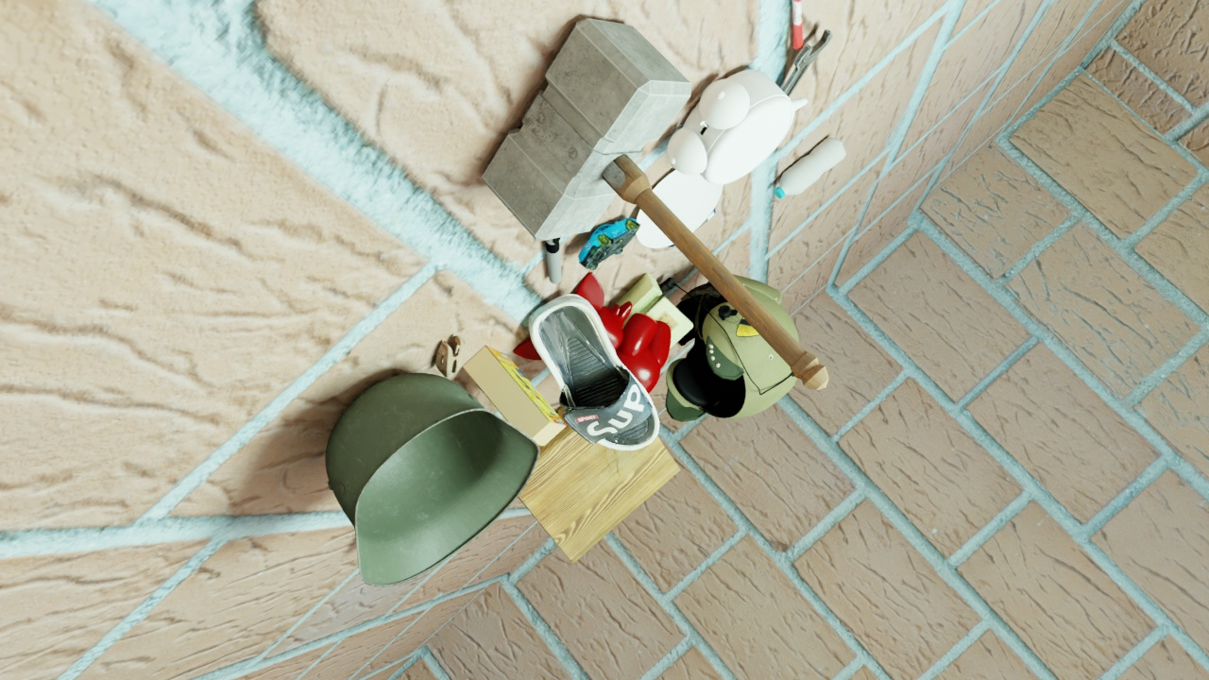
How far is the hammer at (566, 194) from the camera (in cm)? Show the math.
Opposite edges: (626, 25), (794, 376)
Actual span across the line of sight ≈ 30.3 cm
Apparent span = √((794 - 626)² + (376 - 25)²) = 389 px
Focal length ≈ 870 px
Distance = focal length × actual span / apparent span = 870 × 30.3 / 389 = 67.8 cm
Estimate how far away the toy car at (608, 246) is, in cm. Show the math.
Opposite edges: (578, 260), (638, 221)
Actual span across the line of sight ≈ 8.4 cm
Apparent span = √((638 - 578)² + (260 - 221)²) = 72 px
Distance = focal length × actual span / apparent span = 870 × 8.4 / 72 = 101.5 cm
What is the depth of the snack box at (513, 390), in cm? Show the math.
Opposite edges: (475, 353), (551, 440)
Actual span across the line of sight ≈ 14.6 cm
Apparent span = √((551 - 475)² + (440 - 353)²) = 116 px
Distance = focal length × actual span / apparent span = 870 × 14.6 / 116 = 109.5 cm
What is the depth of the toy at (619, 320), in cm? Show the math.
Opposite edges: (515, 347), (657, 383)
Actual span across the line of sight ≈ 20.3 cm
Apparent span = √((657 - 515)² + (383 - 347)²) = 146 px
Distance = focal length × actual span / apparent span = 870 × 20.3 / 146 = 121.0 cm
